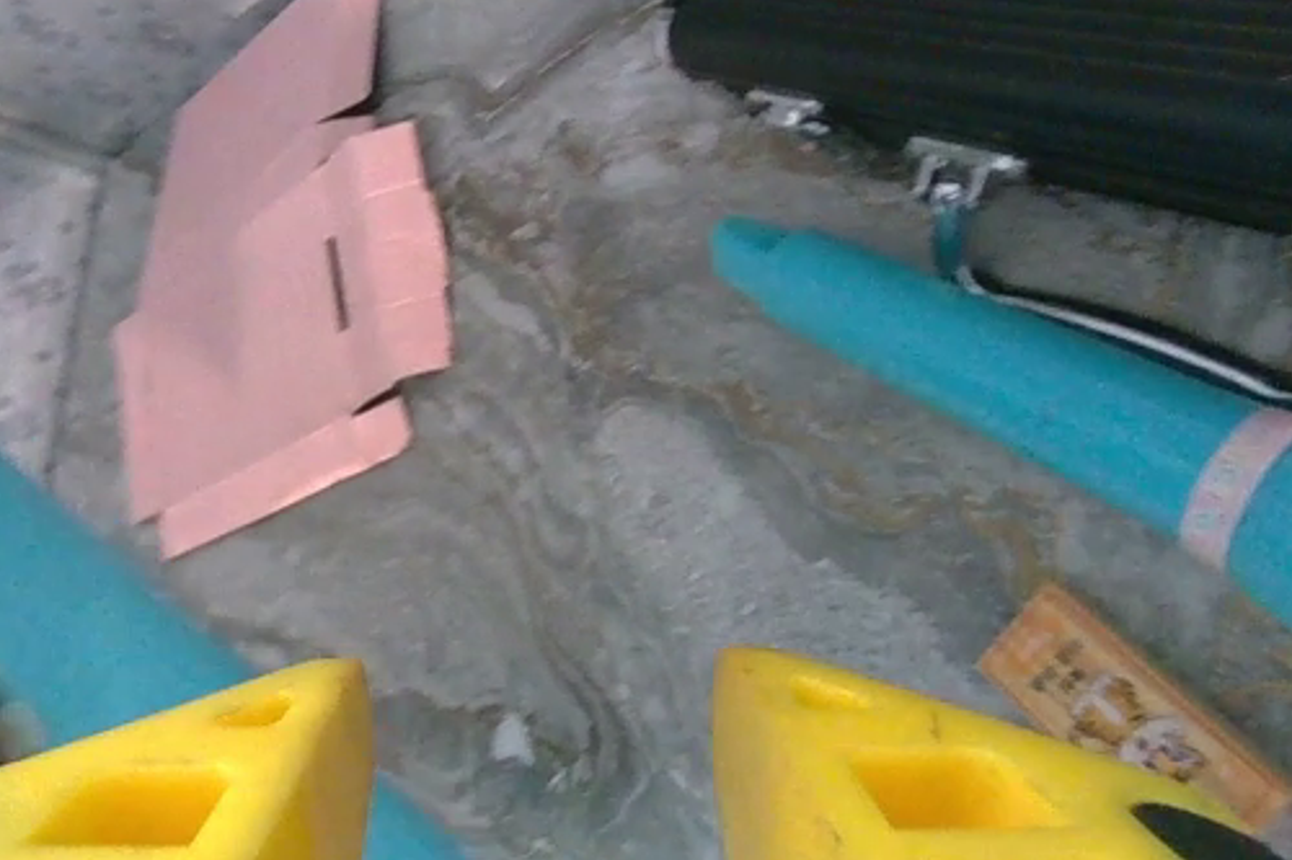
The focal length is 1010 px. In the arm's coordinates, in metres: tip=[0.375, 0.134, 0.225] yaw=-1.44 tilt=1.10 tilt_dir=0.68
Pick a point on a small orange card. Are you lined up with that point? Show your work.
Small orange card: pixel (1058, 659)
Spot straight below the gripper: (1191, 726)
Offset right in the picture ≈ -0.024 m
Offset up in the picture ≈ 0.015 m
Picture right, in the arm's axes = (cos(yaw), sin(yaw)) = (cos(-1.44), sin(-1.44)) = (0.130, -0.991)
Picture up, in the arm's axes = (-sin(yaw), cos(yaw)) = (0.991, 0.130)
Move = offset right * picture right + offset up * picture up = -0.024 * (0.130, -0.991) + 0.015 * (0.991, 0.130) = (0.012, 0.026) m
New position = tip + move = (0.375, 0.134) + (0.012, 0.026) = (0.387, 0.160) m
Length of the move = sqrt(0.012^2 + 0.026^2) = 0.029 m
Lined up (within 0.02 m)? 0.029 >= 0.02, so no
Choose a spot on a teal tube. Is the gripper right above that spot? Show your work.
Teal tube: pixel (1127, 427)
Spot straight below the gripper: (1191, 726)
Offset right in the picture ≈ 0.009 m (measured in the arm's xy plane; from this camera angle, the point appears left of the landing spot)
Offset up in the picture ≈ 0.059 m
Picture right, in the arm's axes = (cos(yaw), sin(yaw)) = (cos(-1.44), sin(-1.44)) = (0.130, -0.991)
Picture up, in the arm's axes = (-sin(yaw), cos(yaw)) = (0.991, 0.130)
Move = offset right * picture right + offset up * picture up = 0.009 * (0.130, -0.991) + 0.059 * (0.991, 0.130) = (0.060, -0.001) m
New position = tip + move = (0.375, 0.134) + (0.060, -0.001) = (0.435, 0.133) m
Length of the move = sqrt(0.060^2 + (-0.001)^2) = 0.060 m
Lined up (within 0.02 m)? 0.060 >= 0.02, so no
